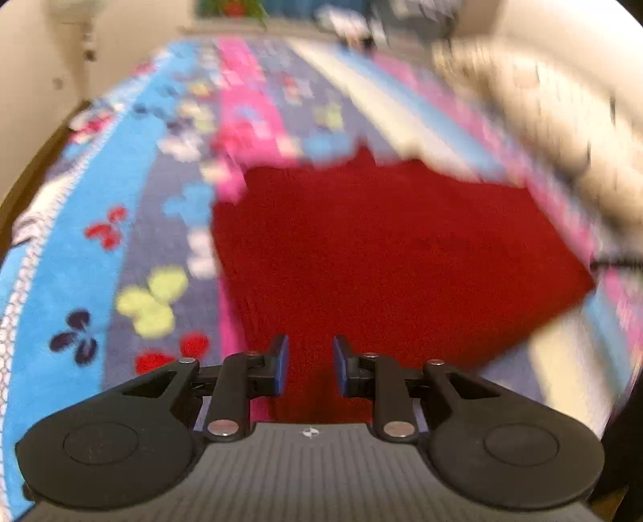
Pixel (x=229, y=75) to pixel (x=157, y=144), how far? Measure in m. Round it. 0.43 metres
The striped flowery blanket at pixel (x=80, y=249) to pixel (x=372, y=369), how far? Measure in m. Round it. 0.30 metres
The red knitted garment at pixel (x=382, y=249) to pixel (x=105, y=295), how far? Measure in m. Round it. 0.28 metres
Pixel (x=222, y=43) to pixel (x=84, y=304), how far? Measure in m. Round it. 1.31 metres
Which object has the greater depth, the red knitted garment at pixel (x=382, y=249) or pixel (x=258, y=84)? Pixel (x=258, y=84)
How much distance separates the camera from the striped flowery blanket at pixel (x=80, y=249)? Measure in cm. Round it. 24 centimetres
